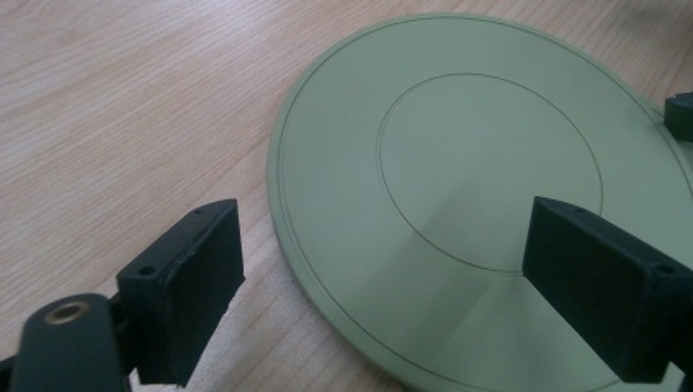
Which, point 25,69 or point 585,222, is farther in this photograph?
point 25,69

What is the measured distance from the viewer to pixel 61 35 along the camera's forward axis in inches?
6.26

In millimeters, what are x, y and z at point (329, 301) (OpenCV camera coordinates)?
(-5, 33, 111)

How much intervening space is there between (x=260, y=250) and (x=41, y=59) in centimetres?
13.1

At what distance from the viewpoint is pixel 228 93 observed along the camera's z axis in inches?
6.02

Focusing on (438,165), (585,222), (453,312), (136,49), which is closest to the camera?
(585,222)

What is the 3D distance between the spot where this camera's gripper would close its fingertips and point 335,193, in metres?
0.020

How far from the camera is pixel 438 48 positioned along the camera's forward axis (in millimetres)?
159

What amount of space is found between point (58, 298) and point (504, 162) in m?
0.164

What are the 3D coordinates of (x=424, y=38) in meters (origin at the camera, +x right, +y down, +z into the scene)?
(0.035, -0.072, 0.161)

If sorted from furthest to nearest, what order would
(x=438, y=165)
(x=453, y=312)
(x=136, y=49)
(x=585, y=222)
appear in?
1. (x=136, y=49)
2. (x=438, y=165)
3. (x=453, y=312)
4. (x=585, y=222)

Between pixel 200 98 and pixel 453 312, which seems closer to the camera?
pixel 453 312

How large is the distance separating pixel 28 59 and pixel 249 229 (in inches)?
4.97

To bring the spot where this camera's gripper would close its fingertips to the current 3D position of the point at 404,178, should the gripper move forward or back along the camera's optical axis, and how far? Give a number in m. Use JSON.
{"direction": "forward", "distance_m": 0.018}

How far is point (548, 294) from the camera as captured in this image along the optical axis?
0.284 feet

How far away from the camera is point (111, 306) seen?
2.47 inches

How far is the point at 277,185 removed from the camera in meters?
0.125

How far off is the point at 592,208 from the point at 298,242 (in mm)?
106

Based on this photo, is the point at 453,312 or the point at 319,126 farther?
the point at 319,126

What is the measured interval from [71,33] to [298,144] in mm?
124

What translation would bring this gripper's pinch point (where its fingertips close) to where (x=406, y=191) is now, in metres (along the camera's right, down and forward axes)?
(0.012, -0.009, 0.016)

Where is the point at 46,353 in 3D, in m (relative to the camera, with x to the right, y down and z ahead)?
(-0.043, 0.023, 0.051)

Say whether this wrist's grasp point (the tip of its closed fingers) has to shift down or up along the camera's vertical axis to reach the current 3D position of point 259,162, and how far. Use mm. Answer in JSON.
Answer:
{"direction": "up", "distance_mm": 21}

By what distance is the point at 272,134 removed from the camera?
0.437ft

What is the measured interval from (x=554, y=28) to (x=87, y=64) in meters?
0.228

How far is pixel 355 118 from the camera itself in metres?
0.140

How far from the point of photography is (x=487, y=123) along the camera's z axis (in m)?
0.146
